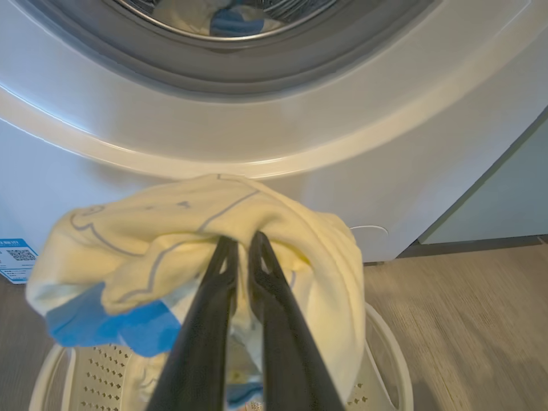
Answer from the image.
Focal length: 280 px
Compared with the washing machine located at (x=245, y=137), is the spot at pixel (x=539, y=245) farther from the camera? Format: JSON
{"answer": true}
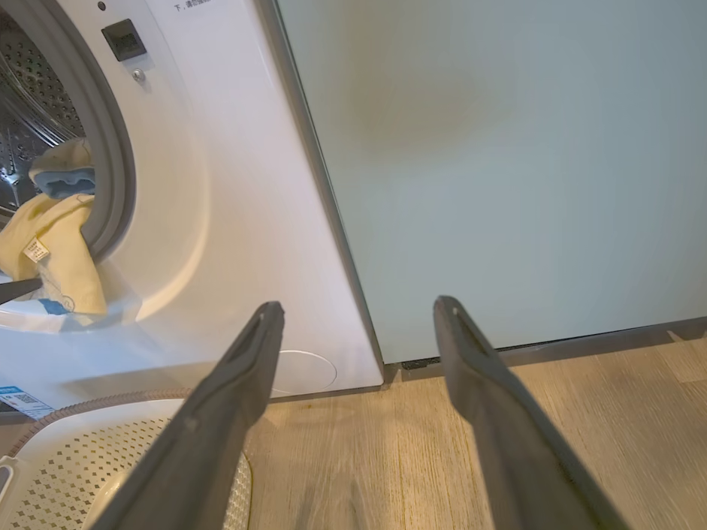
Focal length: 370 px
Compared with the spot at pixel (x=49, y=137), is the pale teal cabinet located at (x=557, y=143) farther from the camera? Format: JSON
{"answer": false}
